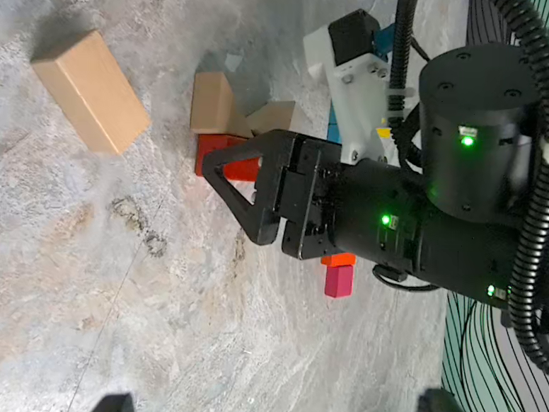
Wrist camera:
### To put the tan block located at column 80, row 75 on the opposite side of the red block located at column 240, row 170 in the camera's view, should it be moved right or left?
Right

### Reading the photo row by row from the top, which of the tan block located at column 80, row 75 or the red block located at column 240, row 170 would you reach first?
The tan block

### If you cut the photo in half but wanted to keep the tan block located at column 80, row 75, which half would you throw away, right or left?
Right

